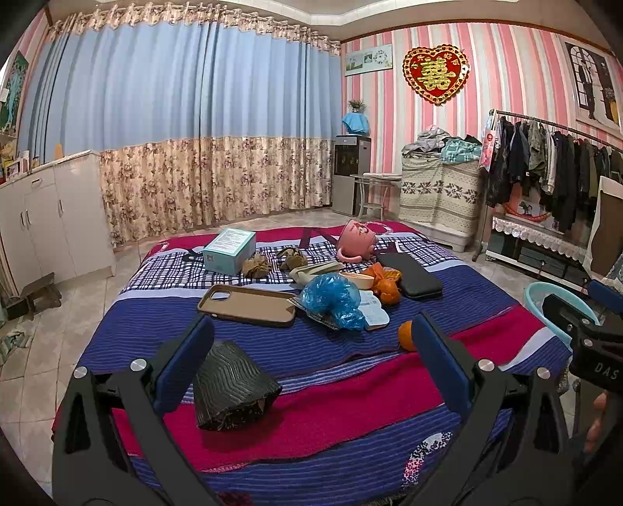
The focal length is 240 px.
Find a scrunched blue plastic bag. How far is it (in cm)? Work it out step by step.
Position in the image: (333, 298)
Opposite edges: (330, 317), (348, 278)
Size in pixels = √((348 - 330)² + (317 - 278)²) = 43 px
Physical size ≈ 5.5 cm
Depth = focal length × physical size / size in pixels = 240 × 5.5 / 43 = 30.7 cm
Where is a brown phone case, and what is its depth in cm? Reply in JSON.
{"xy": [249, 306], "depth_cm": 35.9}
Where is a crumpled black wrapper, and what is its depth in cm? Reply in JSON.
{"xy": [229, 387], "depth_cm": 17.0}
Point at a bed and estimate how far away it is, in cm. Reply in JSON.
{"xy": [351, 409], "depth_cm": 19.5}
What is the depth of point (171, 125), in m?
1.802
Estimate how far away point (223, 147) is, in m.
2.245
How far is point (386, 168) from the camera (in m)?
2.845
